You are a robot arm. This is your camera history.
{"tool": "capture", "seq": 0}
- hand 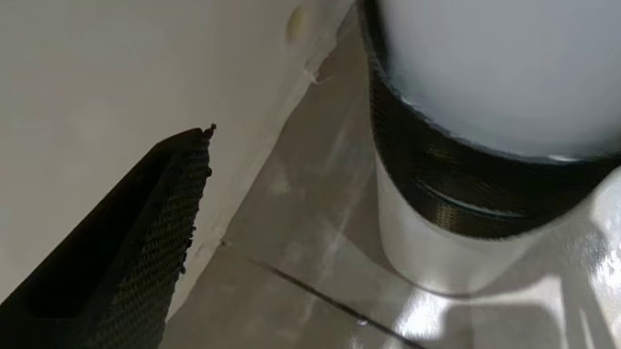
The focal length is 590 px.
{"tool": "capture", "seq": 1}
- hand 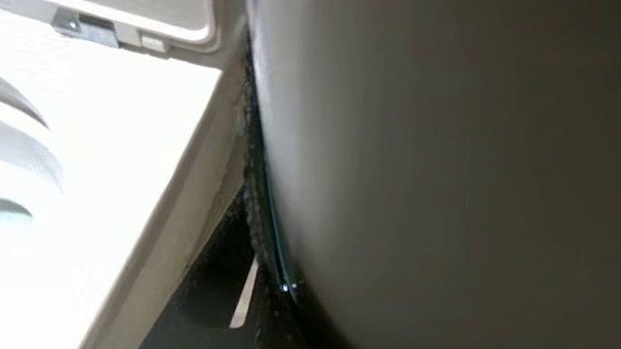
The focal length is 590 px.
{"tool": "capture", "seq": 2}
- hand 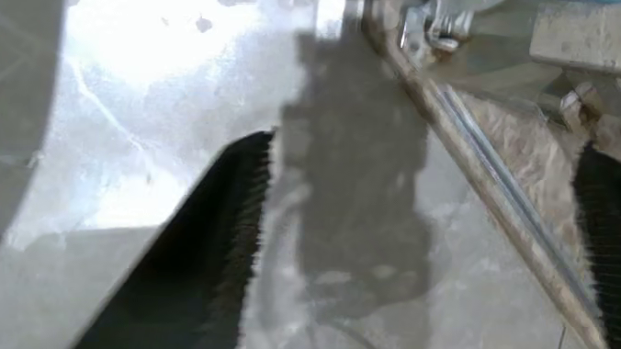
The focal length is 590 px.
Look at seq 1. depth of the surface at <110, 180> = 48.9 centimeters.
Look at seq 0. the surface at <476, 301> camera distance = 24.6 centimeters.
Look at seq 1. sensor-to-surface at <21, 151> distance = 60.1 centimeters.
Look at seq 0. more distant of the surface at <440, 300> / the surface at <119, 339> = The surface at <440, 300>.
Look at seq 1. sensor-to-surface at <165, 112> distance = 51.2 centimeters.
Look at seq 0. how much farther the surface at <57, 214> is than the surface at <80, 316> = 12.2 centimeters.
